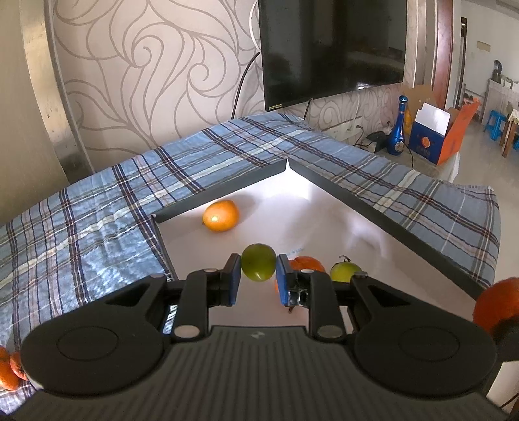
Estimate the distance between the camera and the smooth round green fruit near (258,257). I need it in cm. about 15.5 centimeters
Which is more close to camera, the TV or the small orange fruit near (220,217)? the small orange fruit
Grasp planning: width of the small orange fruit near (220,217)? I need it in cm. about 3.8 centimeters
